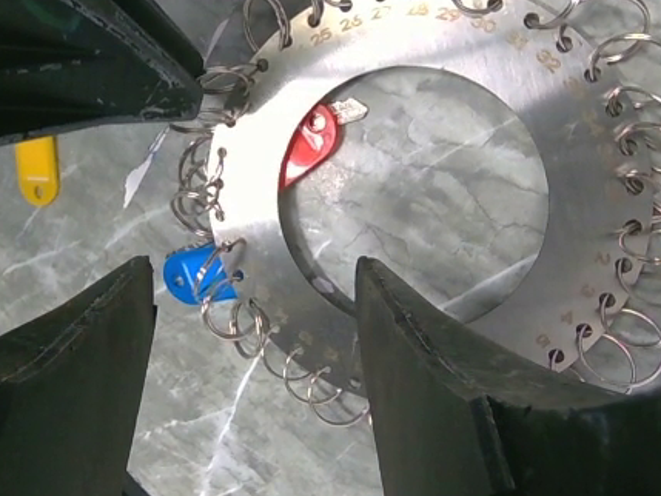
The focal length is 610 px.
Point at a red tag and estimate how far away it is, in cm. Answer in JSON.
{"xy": [318, 136], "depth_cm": 20.4}
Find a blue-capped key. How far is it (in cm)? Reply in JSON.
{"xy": [181, 267], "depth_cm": 23.6}
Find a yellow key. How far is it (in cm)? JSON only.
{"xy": [37, 167], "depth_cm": 26.4}
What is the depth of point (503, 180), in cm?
18.6
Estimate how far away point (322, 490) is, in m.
0.229
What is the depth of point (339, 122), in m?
0.204
